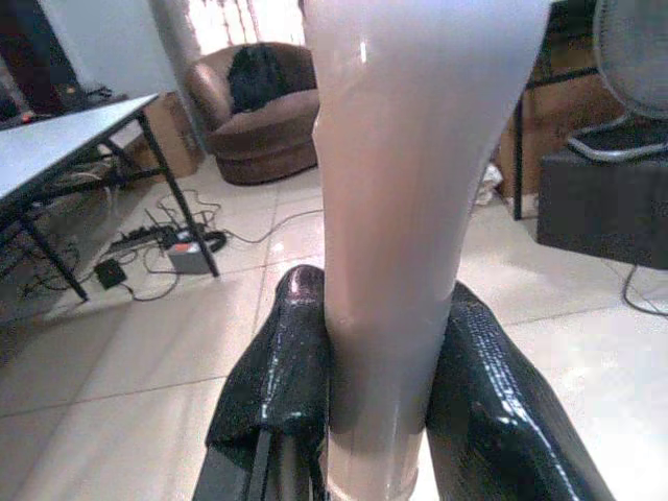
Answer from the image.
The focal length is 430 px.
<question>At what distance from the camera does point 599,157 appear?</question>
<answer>102 cm</answer>
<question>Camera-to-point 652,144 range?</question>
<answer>99 cm</answer>
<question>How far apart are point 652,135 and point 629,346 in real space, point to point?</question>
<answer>53 cm</answer>
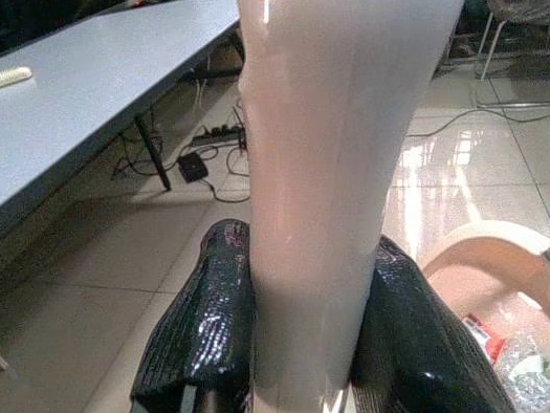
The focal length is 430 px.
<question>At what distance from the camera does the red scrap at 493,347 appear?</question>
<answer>56 cm</answer>
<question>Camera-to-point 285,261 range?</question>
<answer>7 cm</answer>
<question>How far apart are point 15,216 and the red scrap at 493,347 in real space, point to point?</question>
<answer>58 cm</answer>
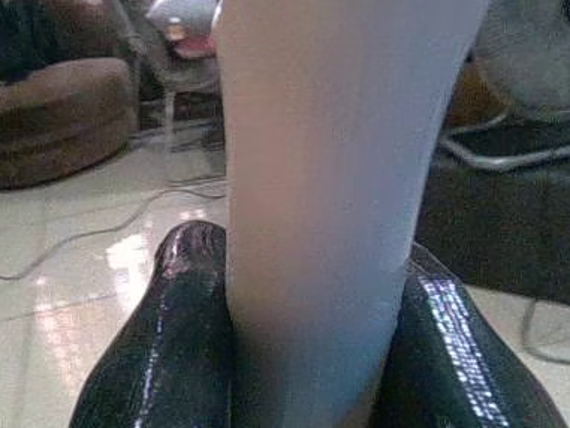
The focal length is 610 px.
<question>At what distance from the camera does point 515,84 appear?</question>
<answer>116 cm</answer>
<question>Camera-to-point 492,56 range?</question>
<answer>113 cm</answer>
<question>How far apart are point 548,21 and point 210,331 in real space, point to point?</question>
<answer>122 cm</answer>
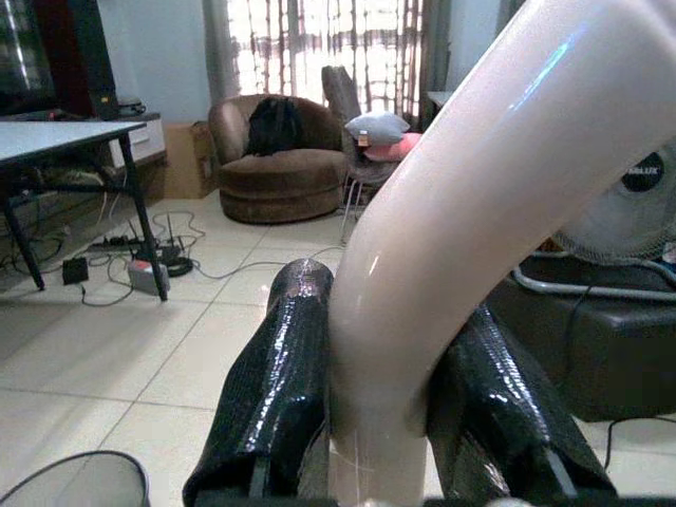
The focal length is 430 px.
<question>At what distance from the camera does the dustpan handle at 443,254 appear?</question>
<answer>6 cm</answer>
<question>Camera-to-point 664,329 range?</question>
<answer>90 cm</answer>
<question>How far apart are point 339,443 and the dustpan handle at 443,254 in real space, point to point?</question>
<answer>4 cm</answer>
